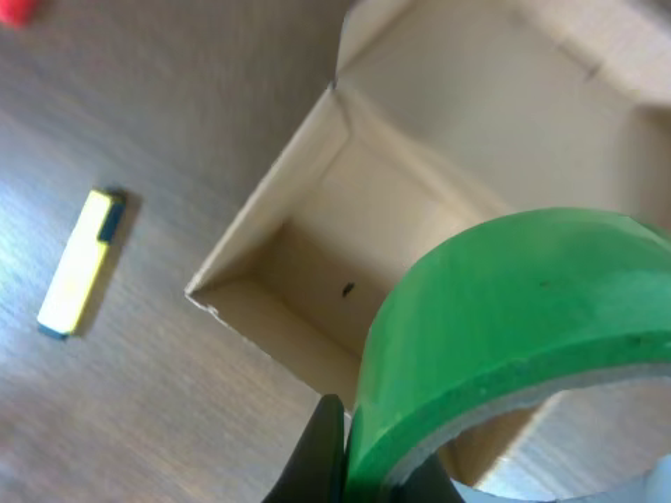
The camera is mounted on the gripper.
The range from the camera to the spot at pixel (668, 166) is 28.6 cm.
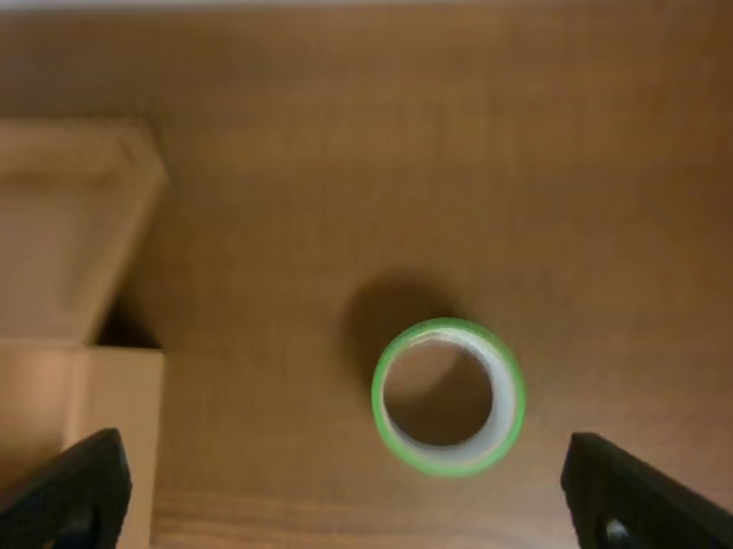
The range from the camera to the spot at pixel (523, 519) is 32.7 cm.
